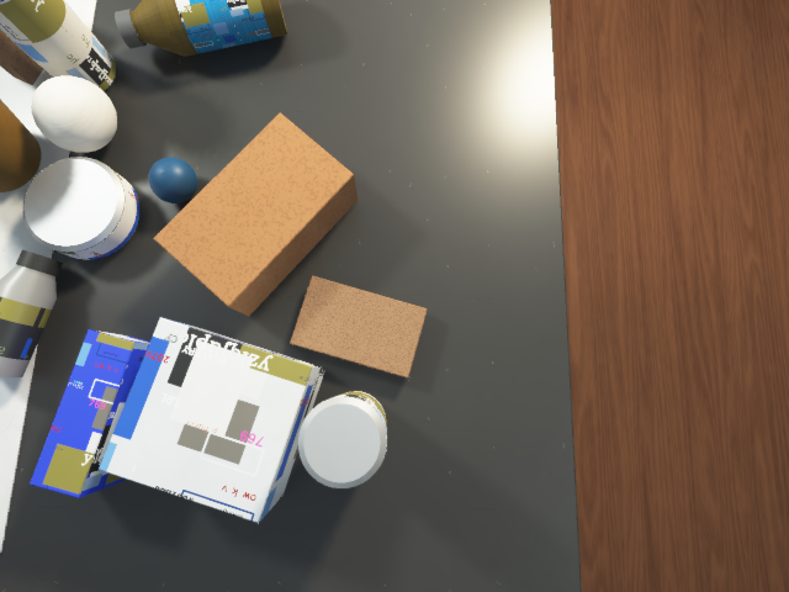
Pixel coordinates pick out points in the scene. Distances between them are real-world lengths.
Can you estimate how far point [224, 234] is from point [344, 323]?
Approximately 12.0cm

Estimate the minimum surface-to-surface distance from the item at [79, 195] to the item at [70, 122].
Approximately 0.8cm

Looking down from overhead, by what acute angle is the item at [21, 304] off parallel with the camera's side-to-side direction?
Approximately 73°

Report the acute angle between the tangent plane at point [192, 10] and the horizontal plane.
Approximately 34°

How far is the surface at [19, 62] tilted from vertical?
Approximately 0°

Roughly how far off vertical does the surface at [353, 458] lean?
Approximately 90°

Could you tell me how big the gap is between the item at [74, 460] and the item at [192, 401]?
Approximately 1.6cm

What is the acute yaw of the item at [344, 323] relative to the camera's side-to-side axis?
Approximately 16°

